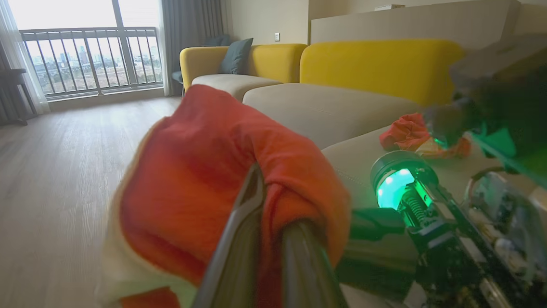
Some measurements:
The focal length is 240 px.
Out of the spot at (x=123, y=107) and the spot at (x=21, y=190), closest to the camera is the spot at (x=21, y=190).
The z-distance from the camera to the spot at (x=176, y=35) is 3.13 m.
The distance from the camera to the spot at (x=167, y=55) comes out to 3.14 m.
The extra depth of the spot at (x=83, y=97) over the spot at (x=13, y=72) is 0.68 m.
